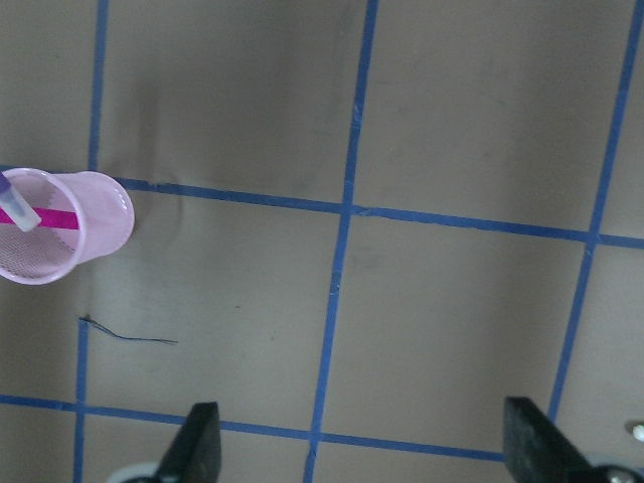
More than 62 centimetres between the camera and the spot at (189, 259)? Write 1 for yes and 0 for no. 0
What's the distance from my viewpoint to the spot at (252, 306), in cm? 46.6 centimetres.
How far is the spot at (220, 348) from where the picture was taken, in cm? 47.4 centimetres.
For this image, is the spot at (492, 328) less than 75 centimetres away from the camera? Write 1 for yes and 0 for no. 1
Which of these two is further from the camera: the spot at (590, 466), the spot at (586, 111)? The spot at (586, 111).
